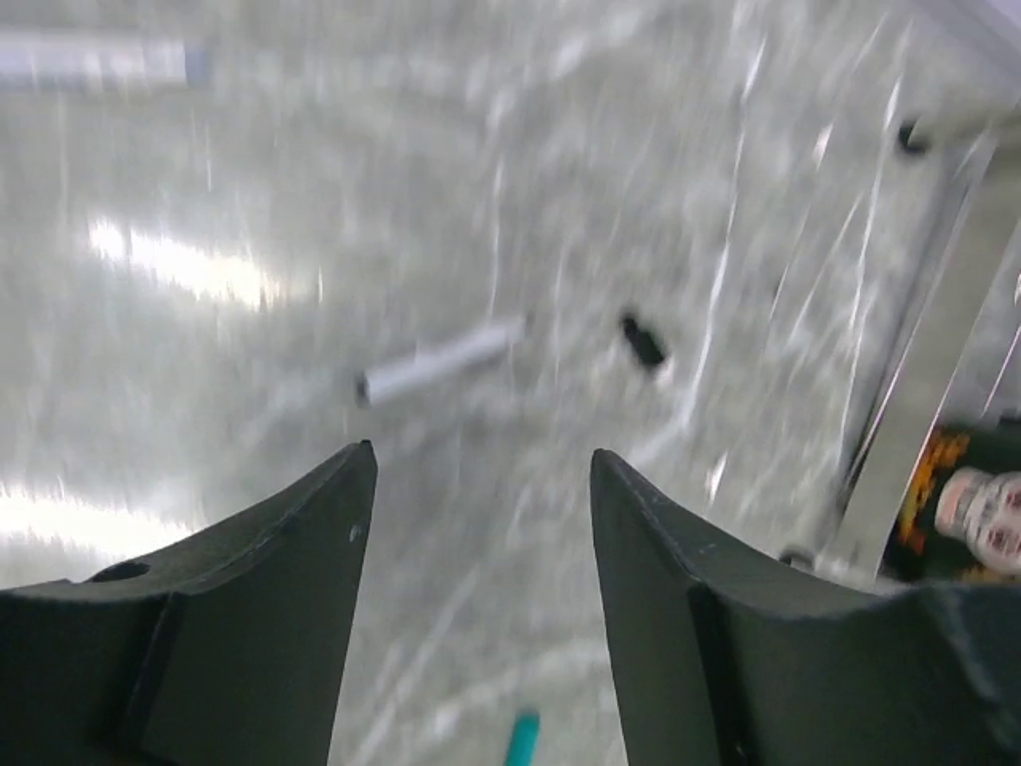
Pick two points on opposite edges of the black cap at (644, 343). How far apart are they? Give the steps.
True size ≈ 3.2 cm
Endpoints: (624, 311), (658, 365)
Size in the image = √((658 − 624)² + (365 − 311)²) = 64 px
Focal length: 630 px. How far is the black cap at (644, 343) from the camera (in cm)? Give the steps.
Depth = focal length × true size ÷ size in the image = 630 × 3.2 ÷ 64 = 31.5 cm
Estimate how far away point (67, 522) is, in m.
0.244
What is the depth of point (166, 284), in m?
0.247
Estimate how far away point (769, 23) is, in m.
0.328
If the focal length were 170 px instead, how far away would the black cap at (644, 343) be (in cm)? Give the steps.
Depth = focal length × true size ÷ size in the image = 170 × 3.2 ÷ 64 = 8.5 cm
